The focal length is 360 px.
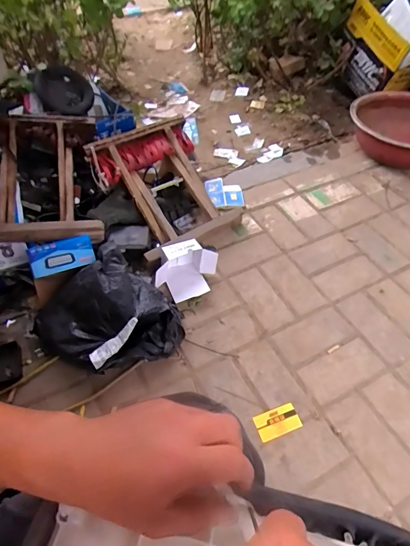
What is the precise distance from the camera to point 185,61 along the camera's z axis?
204.9 cm

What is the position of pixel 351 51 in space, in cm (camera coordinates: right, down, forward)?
(59.4, -89.9, 148.0)

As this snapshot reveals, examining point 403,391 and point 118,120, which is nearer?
point 403,391

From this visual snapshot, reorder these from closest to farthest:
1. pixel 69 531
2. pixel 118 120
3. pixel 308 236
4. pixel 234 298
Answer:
pixel 69 531 < pixel 234 298 < pixel 308 236 < pixel 118 120

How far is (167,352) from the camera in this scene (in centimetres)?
79.7

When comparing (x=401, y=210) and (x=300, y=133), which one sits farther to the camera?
(x=300, y=133)

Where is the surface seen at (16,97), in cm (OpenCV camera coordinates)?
(-70.8, -66.0, 137.1)

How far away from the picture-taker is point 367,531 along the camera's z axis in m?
0.269

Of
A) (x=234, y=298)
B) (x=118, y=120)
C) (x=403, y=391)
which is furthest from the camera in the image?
(x=118, y=120)

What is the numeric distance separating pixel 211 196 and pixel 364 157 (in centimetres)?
60.0

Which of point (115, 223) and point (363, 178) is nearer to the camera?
point (115, 223)

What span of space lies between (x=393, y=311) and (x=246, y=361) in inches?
15.62

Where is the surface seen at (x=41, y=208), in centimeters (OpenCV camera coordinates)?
(-44.8, -17.8, 100.0)

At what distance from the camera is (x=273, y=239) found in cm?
106.7

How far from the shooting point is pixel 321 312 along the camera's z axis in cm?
90.6

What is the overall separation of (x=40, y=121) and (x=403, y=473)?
129.1 centimetres

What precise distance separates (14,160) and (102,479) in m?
0.993

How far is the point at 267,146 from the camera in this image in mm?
1427

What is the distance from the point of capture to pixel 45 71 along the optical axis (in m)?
1.193

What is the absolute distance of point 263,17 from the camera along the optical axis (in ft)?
5.127

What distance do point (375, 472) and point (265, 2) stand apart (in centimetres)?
165.1

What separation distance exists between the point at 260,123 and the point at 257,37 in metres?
0.411

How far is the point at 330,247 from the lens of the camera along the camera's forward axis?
1047mm
